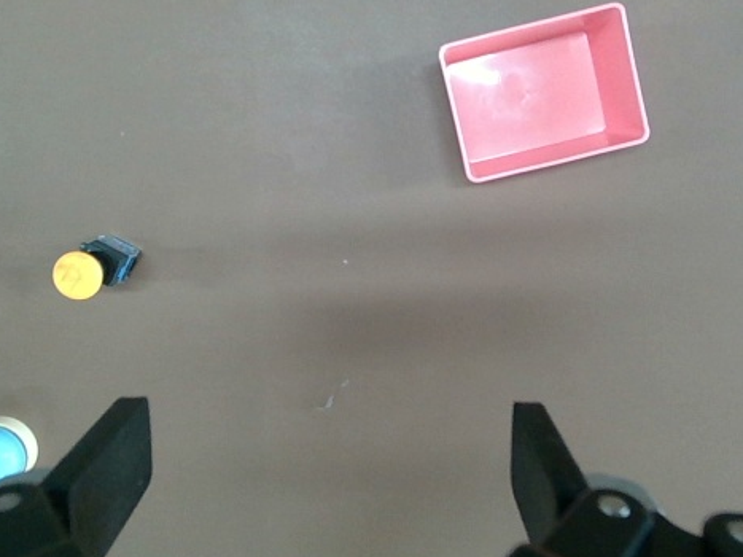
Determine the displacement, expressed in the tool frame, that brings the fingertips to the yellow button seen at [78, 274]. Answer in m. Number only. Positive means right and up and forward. -0.221, -0.040, 0.316
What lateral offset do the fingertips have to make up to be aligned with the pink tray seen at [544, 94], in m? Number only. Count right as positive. 0.159
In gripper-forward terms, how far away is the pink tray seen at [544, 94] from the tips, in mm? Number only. 383
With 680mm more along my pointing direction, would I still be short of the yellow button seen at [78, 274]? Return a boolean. False
